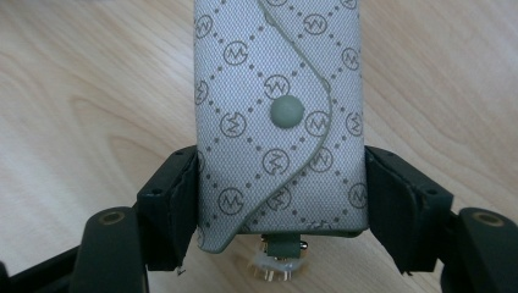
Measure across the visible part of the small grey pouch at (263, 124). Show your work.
True size ≈ 5.5 cm
Endpoints: (196, 126), (362, 122)
Size in the image = √((362 − 196)² + (126 − 122)²) = 166 px
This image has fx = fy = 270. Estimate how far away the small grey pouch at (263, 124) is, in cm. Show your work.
Distance from the camera = focal length × true size ÷ size in the image = 270 × 5.5 ÷ 166 = 8.9 cm
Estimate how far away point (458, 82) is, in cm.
14.9
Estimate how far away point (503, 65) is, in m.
0.151
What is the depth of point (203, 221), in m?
0.087
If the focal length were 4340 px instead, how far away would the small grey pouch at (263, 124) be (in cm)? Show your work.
Distance from the camera = focal length × true size ÷ size in the image = 4340 × 5.5 ÷ 166 = 143.8 cm
